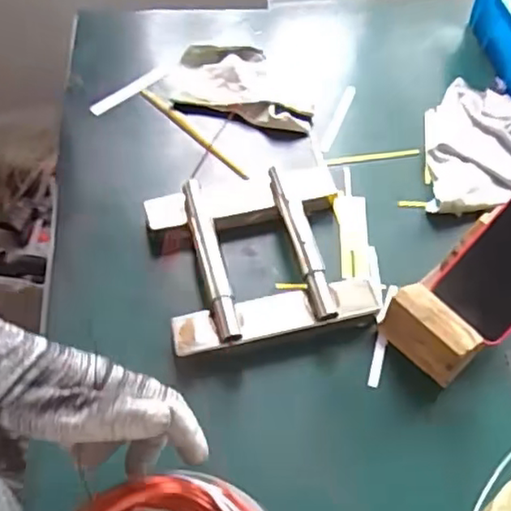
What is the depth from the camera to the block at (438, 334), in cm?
58.3
